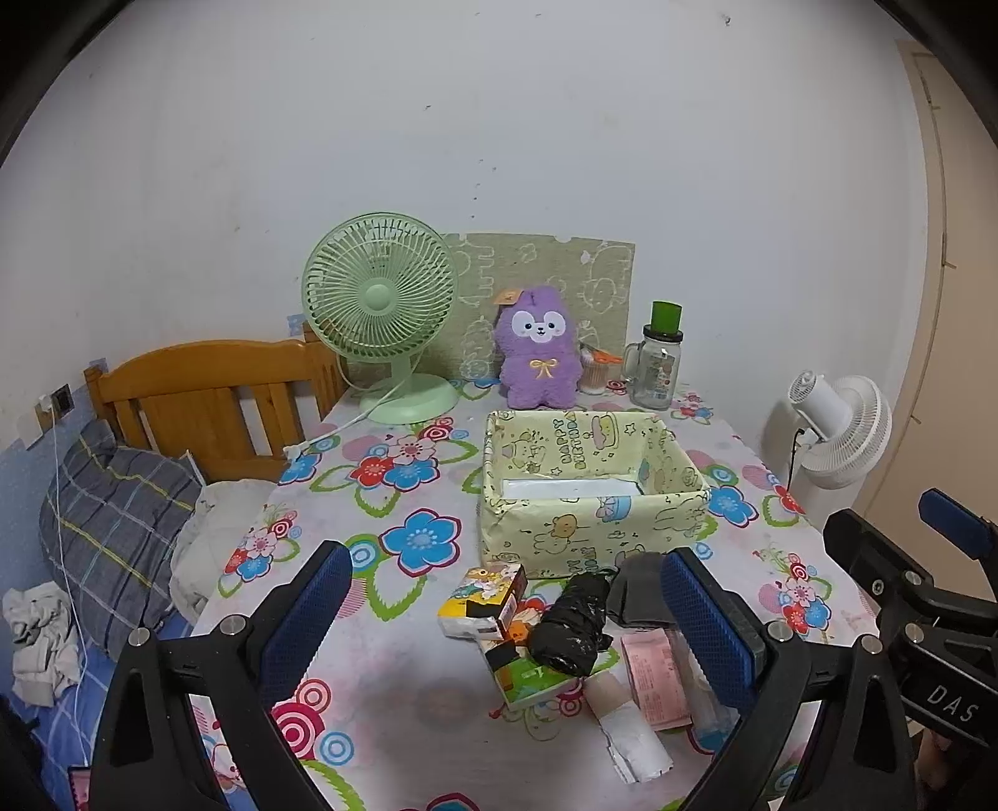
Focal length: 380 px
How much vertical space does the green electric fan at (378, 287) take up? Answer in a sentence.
I'd say 30.0 centimeters.
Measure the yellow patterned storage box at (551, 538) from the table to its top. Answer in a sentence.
It's 9.6 centimeters tall.
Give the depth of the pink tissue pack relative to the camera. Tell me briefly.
Looks like 22.5 centimeters.
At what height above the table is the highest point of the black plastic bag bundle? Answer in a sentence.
Its top is 5.5 centimeters up.
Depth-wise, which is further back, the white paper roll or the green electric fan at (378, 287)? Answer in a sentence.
My answer is the green electric fan.
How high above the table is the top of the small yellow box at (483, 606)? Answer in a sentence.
Its top is 4.5 centimeters up.
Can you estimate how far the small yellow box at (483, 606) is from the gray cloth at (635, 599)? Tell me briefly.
~12.3 centimeters
